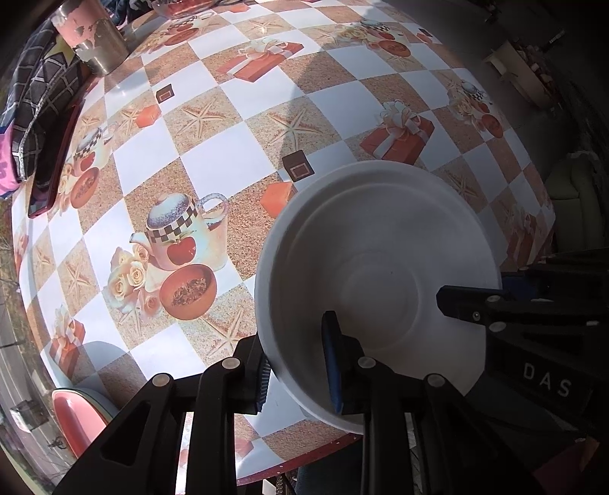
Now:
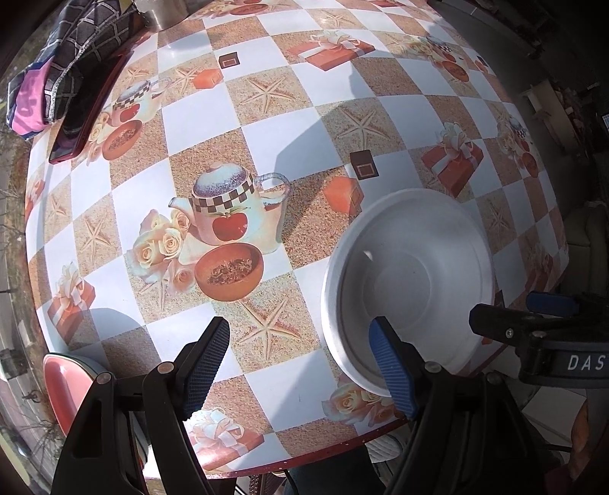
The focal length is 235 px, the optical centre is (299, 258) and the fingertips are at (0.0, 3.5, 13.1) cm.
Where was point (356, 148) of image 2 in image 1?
[288, 151]
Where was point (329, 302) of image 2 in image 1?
[260, 307]
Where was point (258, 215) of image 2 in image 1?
[204, 236]
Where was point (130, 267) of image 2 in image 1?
[108, 301]
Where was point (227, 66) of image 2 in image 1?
[164, 99]
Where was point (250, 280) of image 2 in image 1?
[206, 297]
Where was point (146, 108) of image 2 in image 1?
[100, 154]
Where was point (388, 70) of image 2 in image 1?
[318, 64]
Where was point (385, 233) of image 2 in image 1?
[322, 228]
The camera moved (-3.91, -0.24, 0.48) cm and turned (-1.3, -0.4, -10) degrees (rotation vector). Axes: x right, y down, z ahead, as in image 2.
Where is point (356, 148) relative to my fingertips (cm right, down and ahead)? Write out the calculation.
Match in image 1: (288, 151)
Lens distortion: too large to triangulate
Depth ≈ 17.6 cm
Right of the camera ≈ 4.8 cm
Down from the camera ≈ -9.2 cm
From the fingertips = (right, down, depth) - fingertips = (4.8, -9.2, 17.6) - (0.0, 3.5, 13.1) = (4.8, -12.7, 4.5) cm
Between the fingers? no
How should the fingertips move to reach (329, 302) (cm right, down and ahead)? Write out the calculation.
Match in image 1: (260, 307)
Lens distortion: small
With the camera's turn undone = (260, 307) rotated by (1.3, 0.4, 10) degrees = (254, 294)
Shift in x = 254 - 329 = -75 px
Pixels from centre = 254 - 299 = -45 px
Depth = (focal length · move right - pixels from centre · move ahead) / shift = (235 · (-3.91) - (-45) · 0.48) / (-75) = (-918.85 - (-21.6)) / (-75) = -897.25 / (-75) = 12.0 cm
Right of the camera = (x - centre x) · depth / focal length = (329 - 299) · 12.0 / 235 = 1.5 cm
Down from the camera = (y - centre y) · depth / focal length = (302 - 258) · 12.0 / 235 = 2.2 cm
From the fingertips = (right, down, depth) - fingertips = (1.5, 2.2, 12.0) - (0.0, 3.5, 13.1) = (1.5, -1.3, -1.1) cm
Between the fingers? maybe
